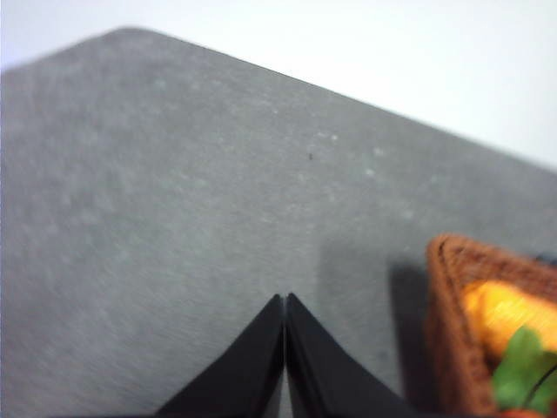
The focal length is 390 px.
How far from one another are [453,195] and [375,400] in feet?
1.636

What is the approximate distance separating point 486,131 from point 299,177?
48.2cm

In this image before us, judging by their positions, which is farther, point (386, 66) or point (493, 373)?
point (386, 66)

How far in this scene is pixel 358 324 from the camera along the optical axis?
291 millimetres

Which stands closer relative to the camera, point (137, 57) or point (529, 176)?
point (137, 57)

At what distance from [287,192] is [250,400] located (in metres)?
0.338

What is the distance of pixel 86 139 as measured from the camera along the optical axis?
0.370 metres

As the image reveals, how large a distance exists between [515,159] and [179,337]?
2.327 feet

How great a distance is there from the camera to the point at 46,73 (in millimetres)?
448

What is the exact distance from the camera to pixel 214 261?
29.7 cm

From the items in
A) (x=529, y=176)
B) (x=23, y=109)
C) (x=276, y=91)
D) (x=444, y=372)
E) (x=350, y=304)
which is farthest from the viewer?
(x=529, y=176)

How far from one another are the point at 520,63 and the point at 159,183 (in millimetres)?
636

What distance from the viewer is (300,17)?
67.0 cm

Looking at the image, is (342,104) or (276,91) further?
(342,104)

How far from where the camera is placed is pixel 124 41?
608 mm

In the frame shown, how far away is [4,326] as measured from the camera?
0.692 ft

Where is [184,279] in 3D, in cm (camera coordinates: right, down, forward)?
(-7.2, 5.0, 27.4)

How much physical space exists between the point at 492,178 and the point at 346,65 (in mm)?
310

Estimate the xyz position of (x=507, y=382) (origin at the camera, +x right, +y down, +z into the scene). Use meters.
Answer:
(0.122, 0.097, 0.221)

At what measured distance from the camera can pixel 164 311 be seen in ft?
0.818

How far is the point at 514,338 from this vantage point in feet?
0.733

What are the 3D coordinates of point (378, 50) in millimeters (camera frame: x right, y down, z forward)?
(153, -272, 686)

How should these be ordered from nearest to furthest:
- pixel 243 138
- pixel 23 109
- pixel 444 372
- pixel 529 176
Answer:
pixel 444 372, pixel 23 109, pixel 243 138, pixel 529 176
